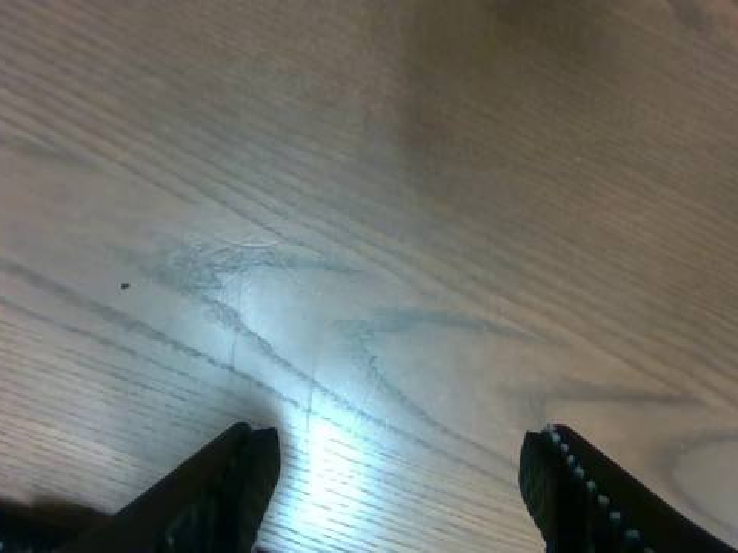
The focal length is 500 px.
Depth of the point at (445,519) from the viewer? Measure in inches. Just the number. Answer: 11.9
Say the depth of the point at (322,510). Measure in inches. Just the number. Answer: 11.8
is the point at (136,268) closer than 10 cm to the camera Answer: No.
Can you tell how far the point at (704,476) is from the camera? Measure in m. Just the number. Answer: 0.299
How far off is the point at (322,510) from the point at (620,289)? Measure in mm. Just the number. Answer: 217
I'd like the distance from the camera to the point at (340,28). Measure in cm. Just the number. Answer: 24.1
